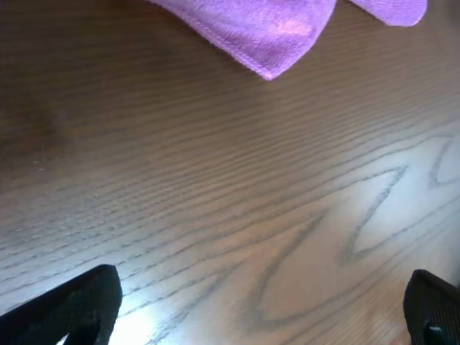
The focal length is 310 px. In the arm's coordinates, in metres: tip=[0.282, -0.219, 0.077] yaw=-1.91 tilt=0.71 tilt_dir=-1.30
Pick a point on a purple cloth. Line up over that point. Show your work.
Purple cloth: pixel (264, 30)
Spot straight below the gripper: (163, 225)
Error right in the image ≈ 0.050 m
Error up in the image ≈ 0.106 m
Image right, in the arm's axes = (cos(yaw), sin(yaw)) = (cos(-1.91), sin(-1.91)) = (-0.333, -0.943)
Image up, in the arm's axes = (-sin(yaw), cos(yaw)) = (0.943, -0.333)
Move = error right × image right + error up × image up = 0.050 × (-0.333, -0.943) + 0.106 × (0.943, -0.333) = (0.083, -0.082) m
Goal = tip + move = (0.282, -0.219) + (0.083, -0.082) = (0.365, -0.301) m
Distance to move = √(0.083² + (-0.082)²) = 0.117 m
Lined up already (within 0.02 m)? 0.117 ≥ 0.02, so no
